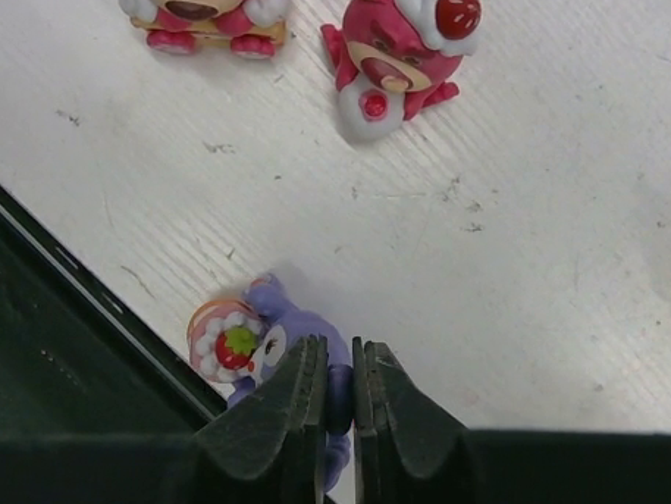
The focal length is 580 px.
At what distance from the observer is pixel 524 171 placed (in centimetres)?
21.4

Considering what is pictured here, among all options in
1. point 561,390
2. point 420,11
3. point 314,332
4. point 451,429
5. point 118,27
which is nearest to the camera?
point 451,429

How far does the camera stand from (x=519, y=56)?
0.683ft

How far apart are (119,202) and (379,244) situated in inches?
3.81

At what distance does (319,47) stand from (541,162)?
9.2cm

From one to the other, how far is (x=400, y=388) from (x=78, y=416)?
0.168 metres

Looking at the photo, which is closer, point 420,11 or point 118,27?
point 420,11

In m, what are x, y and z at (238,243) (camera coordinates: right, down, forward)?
(-0.036, -0.003, 0.215)

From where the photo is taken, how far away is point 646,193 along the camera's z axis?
0.707 ft

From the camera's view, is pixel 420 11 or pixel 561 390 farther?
pixel 561 390

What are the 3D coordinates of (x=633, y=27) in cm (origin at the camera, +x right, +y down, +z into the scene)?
(10.9, -8.2, 20.8)

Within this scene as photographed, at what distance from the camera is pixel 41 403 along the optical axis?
0.221m

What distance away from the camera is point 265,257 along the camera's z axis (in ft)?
0.709

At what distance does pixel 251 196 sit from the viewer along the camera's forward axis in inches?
8.38

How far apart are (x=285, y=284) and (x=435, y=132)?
3.09 inches

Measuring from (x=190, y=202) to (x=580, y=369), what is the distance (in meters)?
0.163

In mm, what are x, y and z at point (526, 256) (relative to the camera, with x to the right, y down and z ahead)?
(72, 2, 218)

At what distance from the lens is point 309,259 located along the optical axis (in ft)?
0.710

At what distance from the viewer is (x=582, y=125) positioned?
0.212 metres

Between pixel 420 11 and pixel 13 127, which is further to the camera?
pixel 13 127

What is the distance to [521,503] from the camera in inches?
1.19

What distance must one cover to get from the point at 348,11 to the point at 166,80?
76 millimetres

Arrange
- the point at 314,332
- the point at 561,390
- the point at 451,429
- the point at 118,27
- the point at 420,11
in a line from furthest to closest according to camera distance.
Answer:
1. the point at 561,390
2. the point at 118,27
3. the point at 314,332
4. the point at 420,11
5. the point at 451,429
